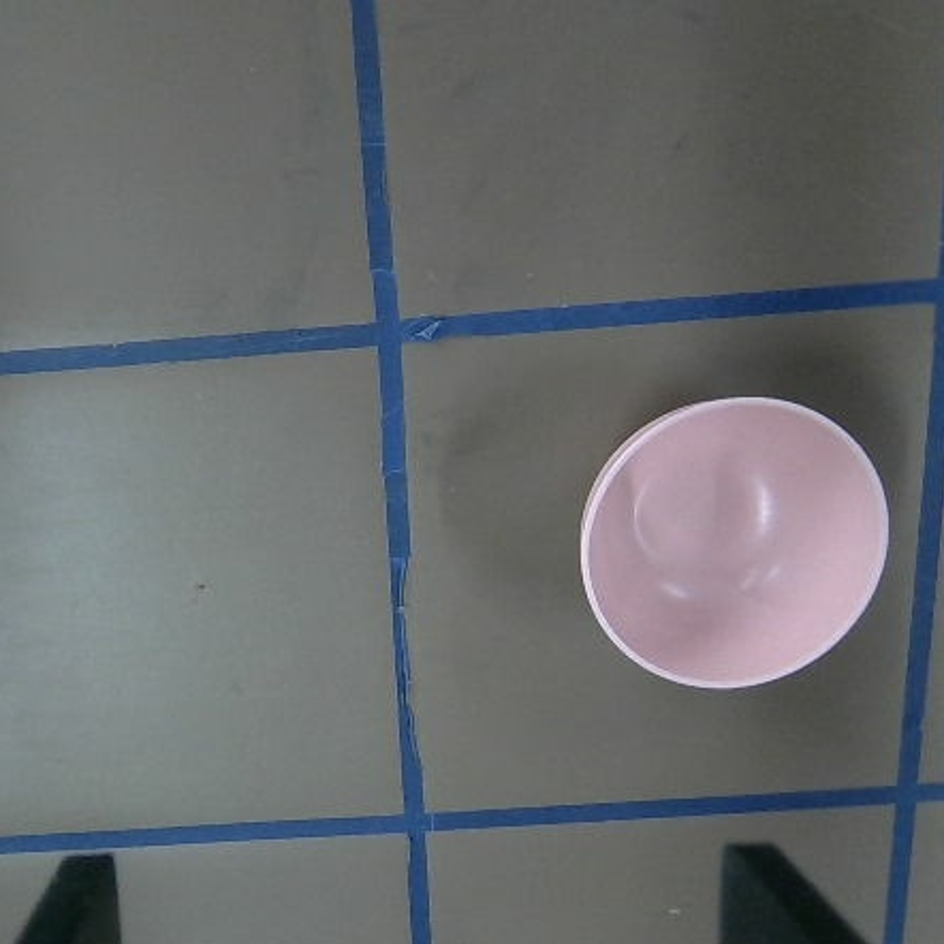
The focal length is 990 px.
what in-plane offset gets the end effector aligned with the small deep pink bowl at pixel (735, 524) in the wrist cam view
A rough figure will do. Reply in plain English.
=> Relative to where the gripper currently aims, the small deep pink bowl lies 16 cm to the right and 2 cm up.
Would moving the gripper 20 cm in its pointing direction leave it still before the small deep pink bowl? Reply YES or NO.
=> YES
